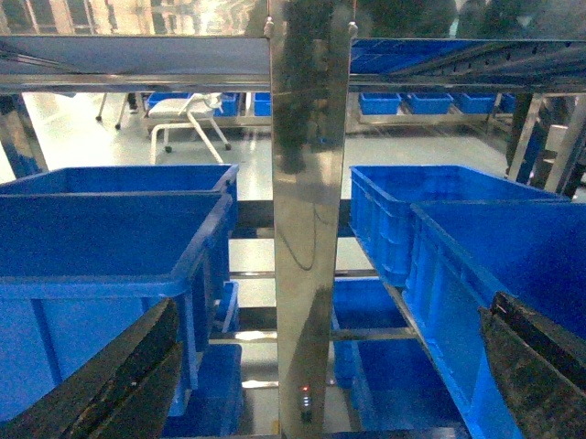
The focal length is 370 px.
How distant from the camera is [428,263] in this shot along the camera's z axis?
0.523 m

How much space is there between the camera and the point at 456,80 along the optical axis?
0.521 metres

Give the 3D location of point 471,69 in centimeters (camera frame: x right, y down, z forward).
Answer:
(21.2, -19.5, 45.7)

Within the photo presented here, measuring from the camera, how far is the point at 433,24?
169 millimetres

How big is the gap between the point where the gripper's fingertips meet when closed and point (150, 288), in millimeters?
269

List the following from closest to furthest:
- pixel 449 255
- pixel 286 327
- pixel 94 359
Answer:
pixel 94 359 → pixel 286 327 → pixel 449 255

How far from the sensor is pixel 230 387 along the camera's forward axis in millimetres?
776

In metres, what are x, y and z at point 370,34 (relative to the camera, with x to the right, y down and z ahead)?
(0.033, -0.090, 0.171)

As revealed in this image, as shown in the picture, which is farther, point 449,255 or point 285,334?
point 449,255

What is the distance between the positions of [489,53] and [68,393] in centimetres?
45.5

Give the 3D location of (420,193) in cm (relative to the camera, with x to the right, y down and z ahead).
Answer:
(33.8, -9.4, 104.0)

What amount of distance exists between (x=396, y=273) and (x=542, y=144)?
0.696 metres

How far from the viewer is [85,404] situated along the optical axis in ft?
0.212

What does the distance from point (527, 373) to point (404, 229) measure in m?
0.555

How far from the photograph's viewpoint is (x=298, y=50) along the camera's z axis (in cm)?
17.0

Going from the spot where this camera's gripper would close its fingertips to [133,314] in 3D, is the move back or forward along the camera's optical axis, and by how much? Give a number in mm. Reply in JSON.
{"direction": "forward", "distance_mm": 244}

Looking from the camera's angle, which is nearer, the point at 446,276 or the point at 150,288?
the point at 150,288

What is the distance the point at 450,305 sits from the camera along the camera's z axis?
450 mm

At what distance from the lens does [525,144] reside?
37.52 inches

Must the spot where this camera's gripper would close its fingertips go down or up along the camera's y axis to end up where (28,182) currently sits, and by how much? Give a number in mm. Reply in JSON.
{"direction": "up", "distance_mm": 121}

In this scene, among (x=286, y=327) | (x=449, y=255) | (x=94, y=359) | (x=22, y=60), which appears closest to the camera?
(x=94, y=359)

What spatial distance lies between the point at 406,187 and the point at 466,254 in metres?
0.662

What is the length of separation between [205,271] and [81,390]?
1.317 feet

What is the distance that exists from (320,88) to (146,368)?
145mm

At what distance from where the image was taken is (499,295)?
96mm

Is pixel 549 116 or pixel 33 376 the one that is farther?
pixel 549 116

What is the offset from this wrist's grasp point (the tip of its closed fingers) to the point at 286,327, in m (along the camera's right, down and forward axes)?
(-0.018, 0.048, 0.157)
